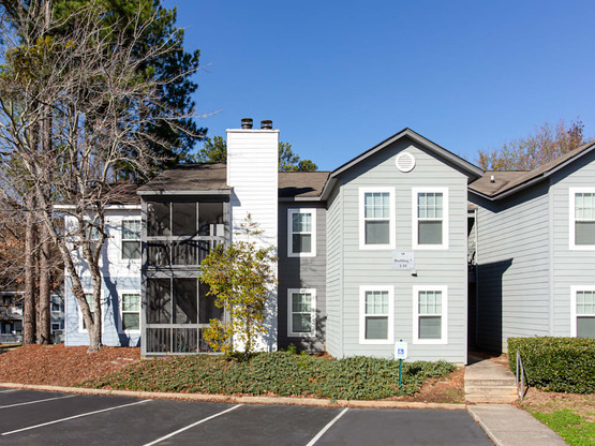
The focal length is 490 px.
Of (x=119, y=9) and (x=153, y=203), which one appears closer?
(x=153, y=203)

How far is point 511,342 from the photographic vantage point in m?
12.7

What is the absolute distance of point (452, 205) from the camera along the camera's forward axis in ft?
47.8

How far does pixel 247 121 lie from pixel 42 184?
24.0 feet

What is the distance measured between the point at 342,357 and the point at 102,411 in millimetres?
6610

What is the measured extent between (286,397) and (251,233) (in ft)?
18.9

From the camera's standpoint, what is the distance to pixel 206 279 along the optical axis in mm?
14705

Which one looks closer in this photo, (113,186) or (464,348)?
(464,348)

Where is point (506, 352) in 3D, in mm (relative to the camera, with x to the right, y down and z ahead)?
(6989, 4327, 16595)

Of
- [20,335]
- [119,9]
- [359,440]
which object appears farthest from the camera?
[20,335]

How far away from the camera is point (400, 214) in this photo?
14598 millimetres

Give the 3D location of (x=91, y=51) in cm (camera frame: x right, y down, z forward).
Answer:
(-777, -645, 1813)

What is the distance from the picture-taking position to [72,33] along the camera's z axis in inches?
770

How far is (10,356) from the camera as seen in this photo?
680 inches

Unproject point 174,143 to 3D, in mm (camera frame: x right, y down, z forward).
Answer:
(-6251, -4044, 24491)

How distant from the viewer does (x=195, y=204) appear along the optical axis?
1708cm

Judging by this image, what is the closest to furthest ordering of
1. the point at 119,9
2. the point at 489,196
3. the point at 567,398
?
the point at 567,398, the point at 489,196, the point at 119,9

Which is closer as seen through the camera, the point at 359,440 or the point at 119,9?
the point at 359,440

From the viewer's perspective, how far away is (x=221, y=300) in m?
14.8

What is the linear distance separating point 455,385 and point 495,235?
6.67 metres

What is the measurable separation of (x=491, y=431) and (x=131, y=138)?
15306 mm

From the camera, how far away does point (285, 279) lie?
56.8 ft

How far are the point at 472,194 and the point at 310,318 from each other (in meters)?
7.74
